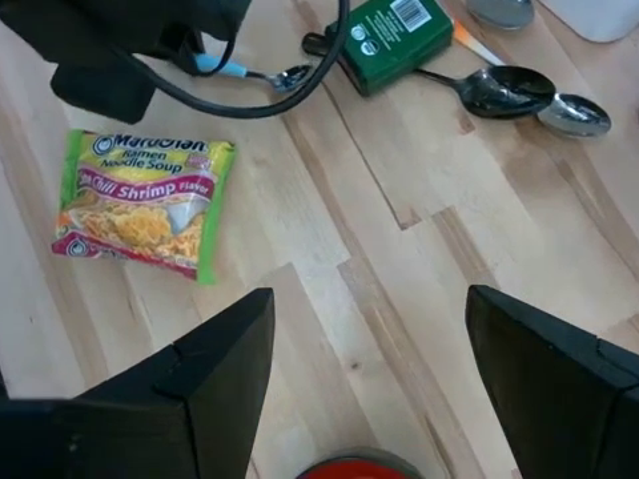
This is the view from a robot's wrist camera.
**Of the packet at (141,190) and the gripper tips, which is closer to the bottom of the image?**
the gripper tips

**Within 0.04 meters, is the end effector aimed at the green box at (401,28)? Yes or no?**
no

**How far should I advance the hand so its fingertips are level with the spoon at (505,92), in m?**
0.233 meters

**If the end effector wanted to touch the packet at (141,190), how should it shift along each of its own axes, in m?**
left: 0.158 meters; down: 0.025 meters; forward: 0.217 meters

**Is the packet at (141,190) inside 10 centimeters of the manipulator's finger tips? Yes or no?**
no

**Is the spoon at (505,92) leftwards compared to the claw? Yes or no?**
no

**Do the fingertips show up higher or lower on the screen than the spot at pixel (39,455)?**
higher

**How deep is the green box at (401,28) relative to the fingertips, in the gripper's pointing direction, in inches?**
10.3 inches

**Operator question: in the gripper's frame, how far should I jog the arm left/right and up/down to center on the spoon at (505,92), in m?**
right: 0.109 meters; up: 0.044 meters

